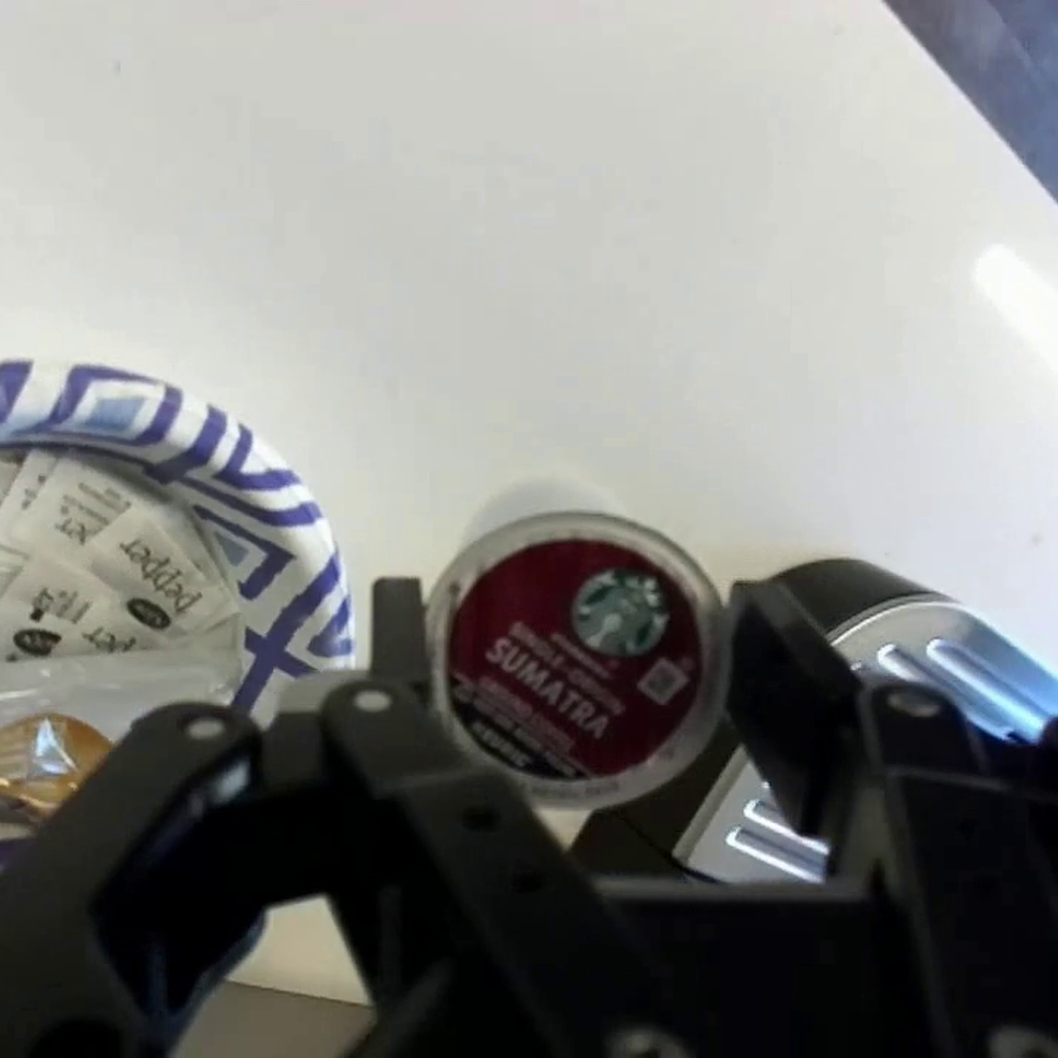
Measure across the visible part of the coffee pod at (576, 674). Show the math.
Actual span ≈ 4.4 cm
Edges: (576, 512), (576, 810)
Span in pixels = 810 − 512 = 298 px
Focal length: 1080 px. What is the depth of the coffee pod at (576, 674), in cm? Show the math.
Distance from the camera = focal length × actual span / span in pixels = 1080 × 4.4 / 298 = 15.9 cm
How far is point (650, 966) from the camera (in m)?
0.08
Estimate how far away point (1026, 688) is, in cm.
38.1
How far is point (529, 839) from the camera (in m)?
0.09
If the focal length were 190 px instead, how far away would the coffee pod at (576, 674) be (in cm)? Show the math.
Distance from the camera = focal length × actual span / span in pixels = 190 × 4.4 / 298 = 2.8 cm
